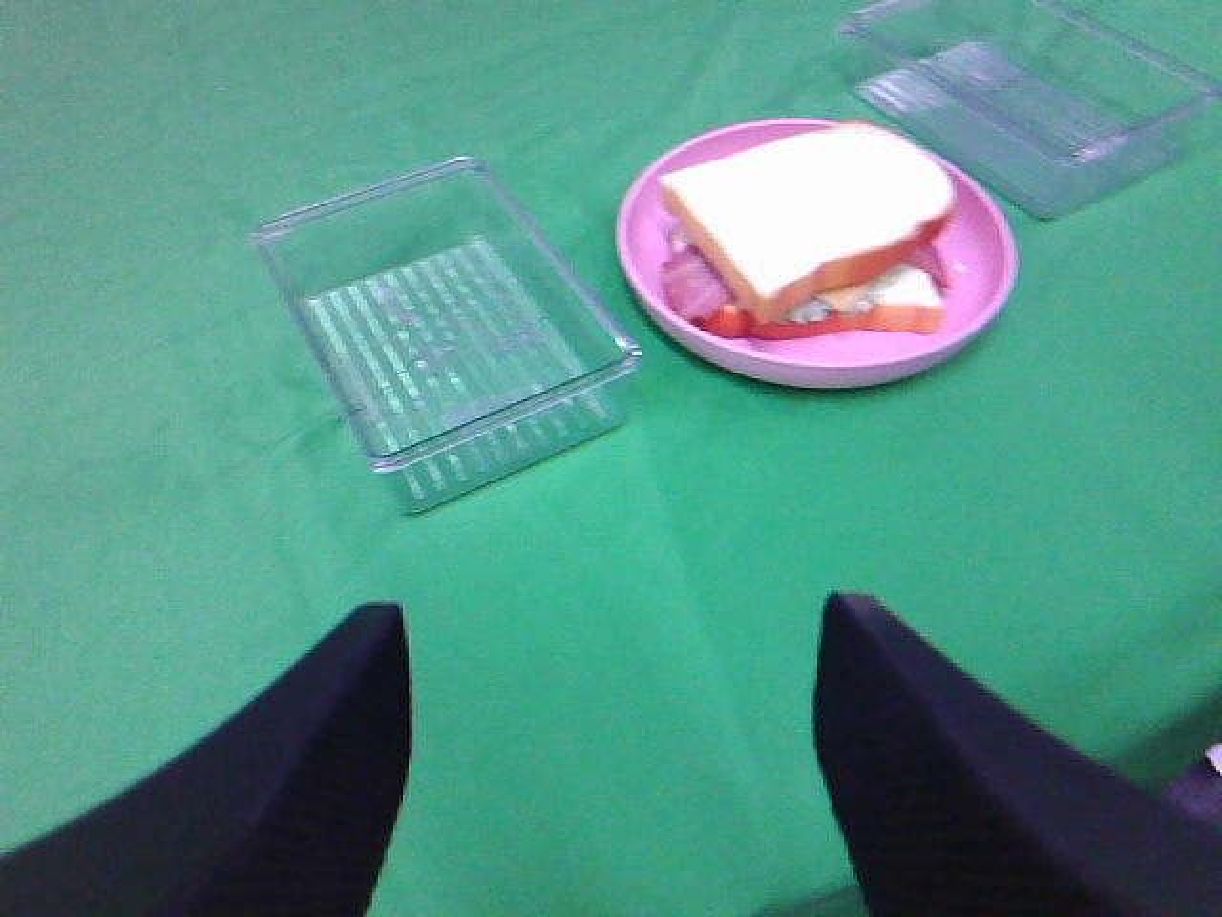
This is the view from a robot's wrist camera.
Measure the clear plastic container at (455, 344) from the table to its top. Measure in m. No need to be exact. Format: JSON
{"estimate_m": 0.05}
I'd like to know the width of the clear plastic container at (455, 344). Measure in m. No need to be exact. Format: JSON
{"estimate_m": 0.14}
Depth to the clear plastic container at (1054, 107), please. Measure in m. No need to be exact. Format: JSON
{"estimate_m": 0.64}
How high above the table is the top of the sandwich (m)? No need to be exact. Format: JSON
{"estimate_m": 0.06}
